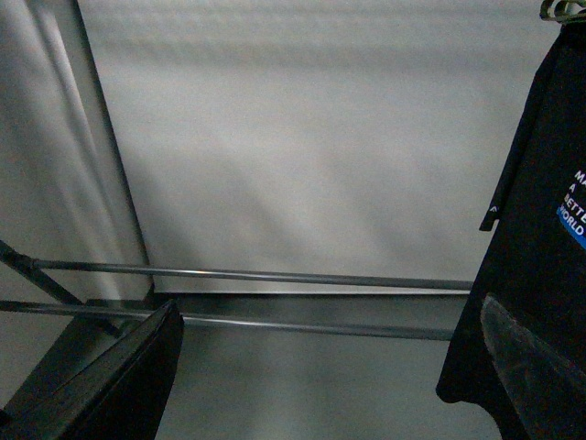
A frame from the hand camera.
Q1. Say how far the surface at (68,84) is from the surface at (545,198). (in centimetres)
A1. They're about 129.6 centimetres apart.

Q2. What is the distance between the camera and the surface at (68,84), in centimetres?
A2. 113.2 centimetres, roughly.

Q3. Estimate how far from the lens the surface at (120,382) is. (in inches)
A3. Estimated at 2.9 inches.

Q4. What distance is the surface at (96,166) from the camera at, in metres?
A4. 1.270 metres, roughly.

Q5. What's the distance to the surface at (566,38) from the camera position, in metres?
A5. Its depth is about 0.501 metres.

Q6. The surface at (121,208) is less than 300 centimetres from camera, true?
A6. yes

